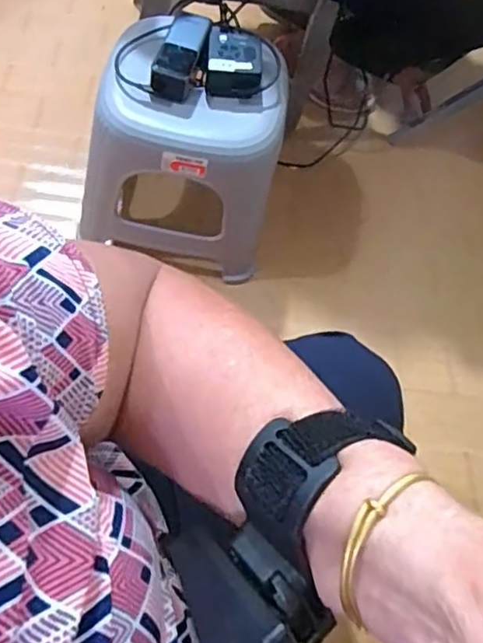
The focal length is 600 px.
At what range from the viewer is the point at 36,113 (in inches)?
40.94

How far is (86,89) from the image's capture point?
3.391 feet

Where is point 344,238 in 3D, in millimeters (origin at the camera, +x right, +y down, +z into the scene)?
(174, -155, 1043)

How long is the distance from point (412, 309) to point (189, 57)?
54.1 centimetres

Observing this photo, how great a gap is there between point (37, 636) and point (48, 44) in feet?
3.933

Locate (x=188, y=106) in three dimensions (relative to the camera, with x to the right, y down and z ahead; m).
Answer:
(-0.070, -0.287, 0.748)

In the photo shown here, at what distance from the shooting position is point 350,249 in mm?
1036

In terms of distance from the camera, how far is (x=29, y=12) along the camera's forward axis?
118.2cm

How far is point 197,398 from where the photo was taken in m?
0.265

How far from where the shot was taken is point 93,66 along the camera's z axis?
1.051 metres

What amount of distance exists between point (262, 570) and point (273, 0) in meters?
0.832

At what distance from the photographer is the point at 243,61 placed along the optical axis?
730 millimetres

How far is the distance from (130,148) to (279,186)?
1.244 feet

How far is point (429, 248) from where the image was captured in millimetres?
1079

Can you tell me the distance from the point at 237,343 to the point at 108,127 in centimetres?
55.2

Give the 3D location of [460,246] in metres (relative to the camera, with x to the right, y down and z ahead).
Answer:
(0.386, -0.147, 1.096)

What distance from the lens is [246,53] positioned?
0.732 meters
